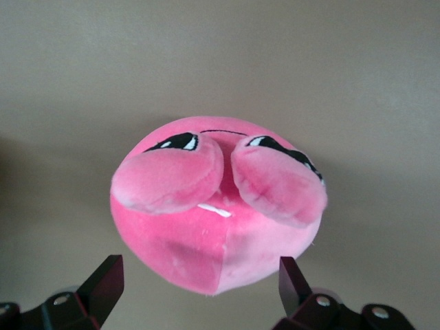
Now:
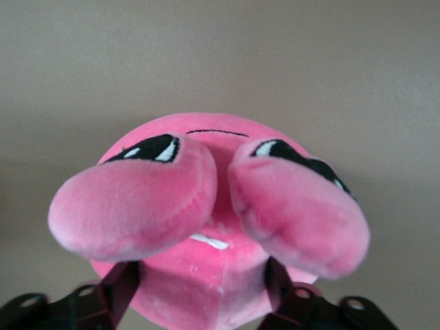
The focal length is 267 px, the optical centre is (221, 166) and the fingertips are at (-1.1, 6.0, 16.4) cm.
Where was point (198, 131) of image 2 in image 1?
[209, 131]
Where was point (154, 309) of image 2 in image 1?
[173, 267]
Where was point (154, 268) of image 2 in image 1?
[174, 233]
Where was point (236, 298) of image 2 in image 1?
[236, 255]
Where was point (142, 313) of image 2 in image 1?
[163, 273]
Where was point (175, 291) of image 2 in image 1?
[190, 251]
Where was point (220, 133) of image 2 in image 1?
[225, 132]
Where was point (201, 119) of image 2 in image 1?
[211, 122]
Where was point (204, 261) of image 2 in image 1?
[213, 225]
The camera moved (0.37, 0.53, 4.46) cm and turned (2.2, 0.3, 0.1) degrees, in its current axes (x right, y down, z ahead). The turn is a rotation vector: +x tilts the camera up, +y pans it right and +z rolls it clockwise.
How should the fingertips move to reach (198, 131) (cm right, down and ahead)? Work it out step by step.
In image 1: (209, 131)
Lens distortion: small, but there's too little parallax to triangulate reliably
Depth ~ 15.4 cm
Right of the camera = (x - centre x) * depth / focal length = (198 - 221) * 15.4 / 267 = -1.3 cm
Down from the camera = (y - centre y) * depth / focal length = (131 - 166) * 15.4 / 267 = -2.0 cm
Offset = (right, down, depth) - fingertips = (-1.3, -2.0, 15.4) - (-1.1, 6.0, 16.4) = (-0.2, -8.0, -1.0) cm
Between the fingers? no
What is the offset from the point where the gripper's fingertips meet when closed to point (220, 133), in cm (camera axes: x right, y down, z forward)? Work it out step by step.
In image 1: (225, 132)
Lens distortion: small
With the camera's turn undone = (225, 132) rotated by (-2.2, -0.3, -0.1) degrees = (224, 142)
Shift in y = 142 - 133 = 9 px, too small to triangulate
Depth ~ 15.1 cm
Right of the camera = (x - centre x) * depth / focal length = (220 - 221) * 15.1 / 267 = -0.1 cm
Down from the camera = (y - centre y) * depth / focal length = (133 - 166) * 15.1 / 267 = -1.9 cm
Offset = (right, down, depth) - fingertips = (-0.1, -1.9, 15.1) - (-1.1, 6.0, 16.4) = (1.0, -7.9, -1.3) cm
Between the fingers? no
